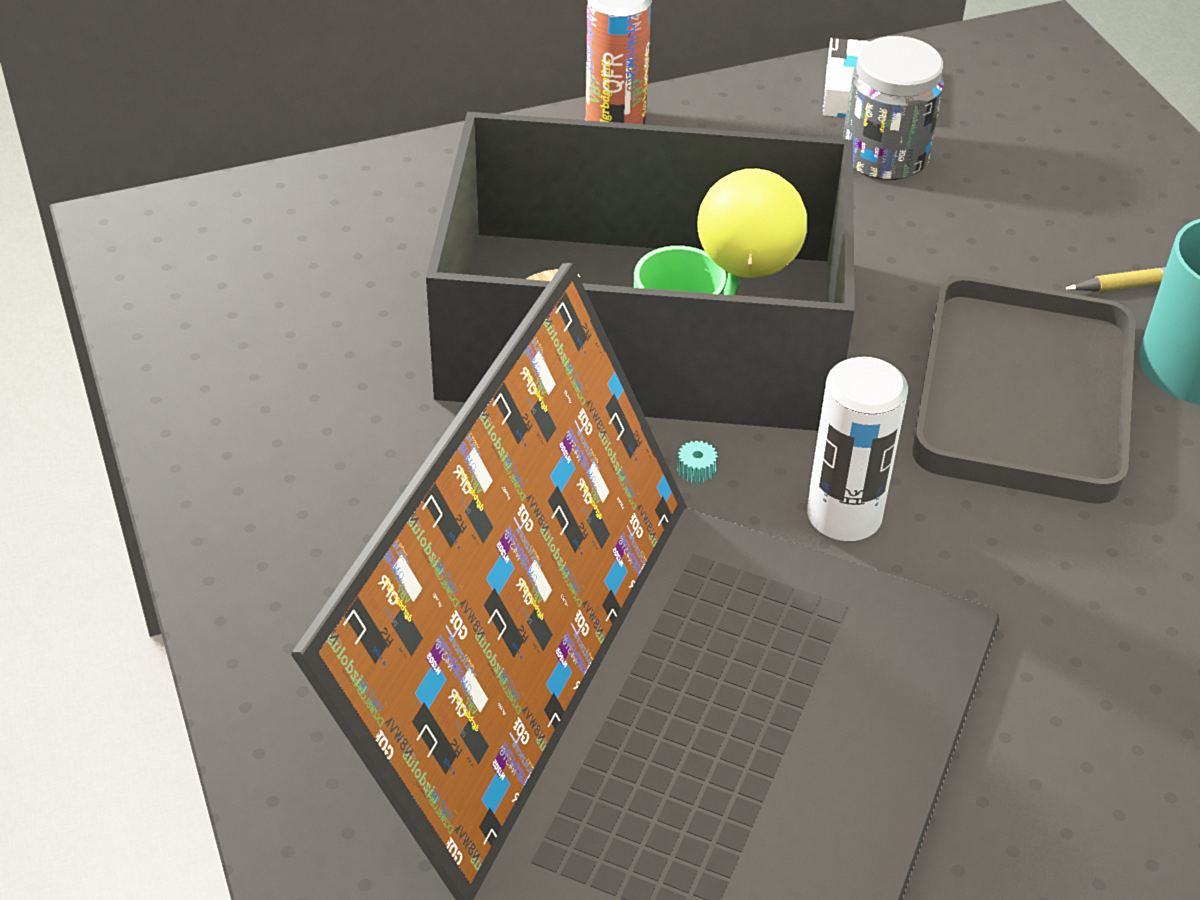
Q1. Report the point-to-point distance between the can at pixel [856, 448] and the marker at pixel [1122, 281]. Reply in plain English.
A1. The 3D distance between the can at pixel [856, 448] and the marker at pixel [1122, 281] comes to 0.38 metres.

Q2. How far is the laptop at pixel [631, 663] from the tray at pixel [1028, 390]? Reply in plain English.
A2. Straight-line distance, the laptop at pixel [631, 663] to the tray at pixel [1028, 390]: 0.41 metres.

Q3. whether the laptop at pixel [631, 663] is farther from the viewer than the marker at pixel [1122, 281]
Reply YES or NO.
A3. NO

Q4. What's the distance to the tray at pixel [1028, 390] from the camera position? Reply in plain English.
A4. As far as I can tell, the tray at pixel [1028, 390] is 1.35 metres from the camera.

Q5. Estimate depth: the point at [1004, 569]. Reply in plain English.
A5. The point at [1004, 569] sits 1.23 metres from the camera.

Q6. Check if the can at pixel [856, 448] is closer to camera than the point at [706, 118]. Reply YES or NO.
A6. YES

